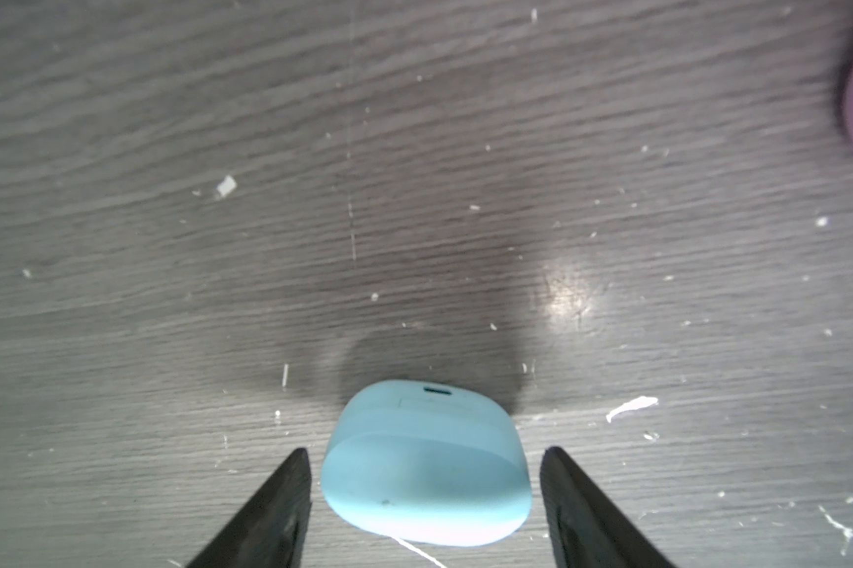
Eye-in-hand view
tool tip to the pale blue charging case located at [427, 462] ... 0.01 meters.
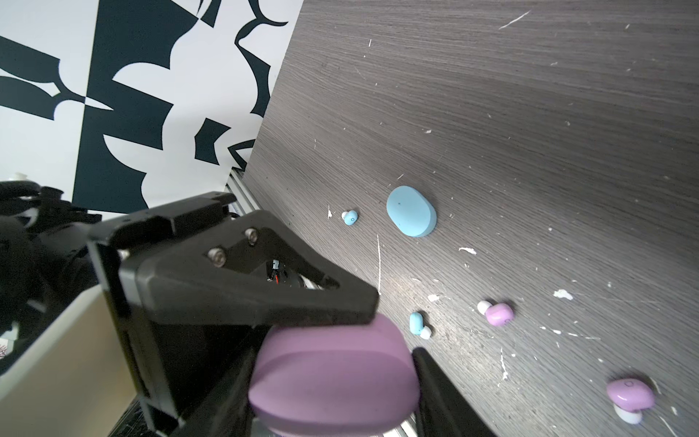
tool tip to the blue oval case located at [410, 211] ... 0.20 meters.
